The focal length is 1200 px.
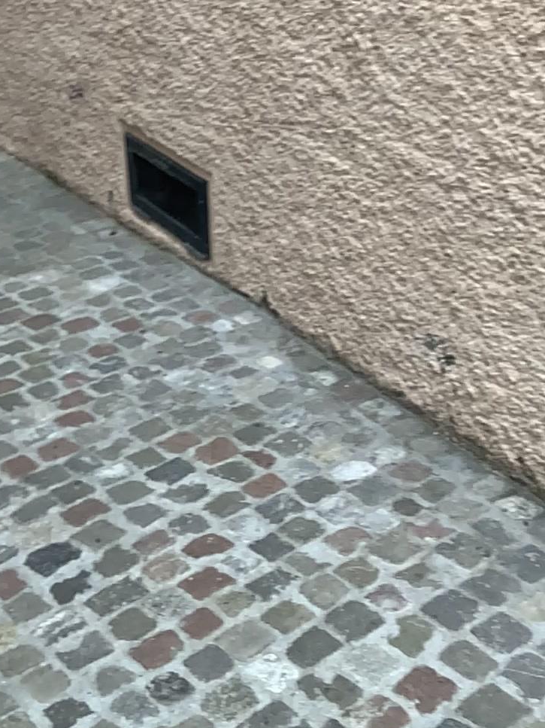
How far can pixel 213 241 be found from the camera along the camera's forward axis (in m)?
3.72

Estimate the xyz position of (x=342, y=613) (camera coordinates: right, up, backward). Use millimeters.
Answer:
(137, -479, -2391)

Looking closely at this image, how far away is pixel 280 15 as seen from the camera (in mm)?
3105

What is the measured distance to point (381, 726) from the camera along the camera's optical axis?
2115mm

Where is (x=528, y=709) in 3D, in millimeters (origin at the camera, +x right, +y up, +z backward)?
(445, -595, -2137)

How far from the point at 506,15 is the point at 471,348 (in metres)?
0.81

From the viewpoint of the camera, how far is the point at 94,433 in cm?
309

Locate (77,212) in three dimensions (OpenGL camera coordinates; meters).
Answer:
(-0.73, 0.57, -4.54)

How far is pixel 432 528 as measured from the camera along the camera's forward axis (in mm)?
2639

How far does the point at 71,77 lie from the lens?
13.9ft

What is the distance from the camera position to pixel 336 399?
3.20 metres

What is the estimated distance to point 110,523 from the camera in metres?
2.72

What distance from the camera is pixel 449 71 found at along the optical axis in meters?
2.60
